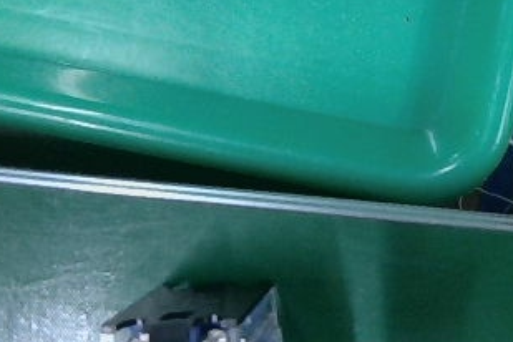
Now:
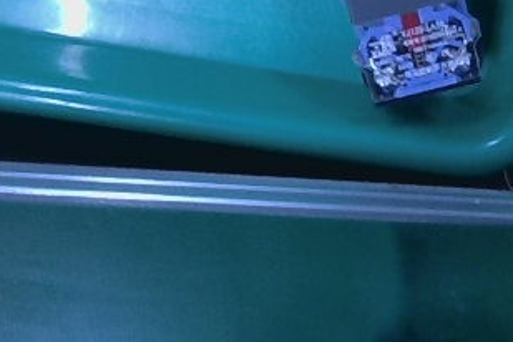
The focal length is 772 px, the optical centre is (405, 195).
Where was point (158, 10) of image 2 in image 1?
[124, 33]
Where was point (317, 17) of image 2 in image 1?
[280, 46]
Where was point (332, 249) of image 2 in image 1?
[267, 246]
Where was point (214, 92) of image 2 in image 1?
[170, 108]
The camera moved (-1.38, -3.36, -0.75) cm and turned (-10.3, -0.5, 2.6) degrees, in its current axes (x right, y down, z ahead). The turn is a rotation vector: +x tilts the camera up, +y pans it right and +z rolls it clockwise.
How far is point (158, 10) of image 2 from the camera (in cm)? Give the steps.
Same point in image 1: (124, 33)
Lens distortion: small
Corrected for the turn = (124, 33) rotated by (10.3, 0.5, -2.6) degrees = (106, -105)
Shift in y = -105 − 10 = -115 px
Pixels from centre = -105 − 195 = -300 px
Depth = (focal length × move down − pixels from centre × move ahead) ÷ shift = (772 × (-3.36) − (-300) × (-0.75)) ÷ (-115) = (-2593.92 − 225) ÷ (-115) = -2818.92 ÷ (-115) = 24.5 cm
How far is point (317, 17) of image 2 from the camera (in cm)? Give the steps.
Same point in image 1: (280, 46)
Lens distortion: small
Corrected for the turn = (280, 46) rotated by (10.3, 0.5, -2.6) degrees = (270, -98)
Shift in y = -98 − 17 = -115 px
Pixels from centre = -98 − 195 = -293 px
Depth = (focal length × move down − pixels from centre × move ahead) ÷ shift = (772 × (-3.36) − (-293) × (-0.75)) ÷ (-115) = (-2593.92 − 219.75) ÷ (-115) = -2813.67 ÷ (-115) = 24.5 cm
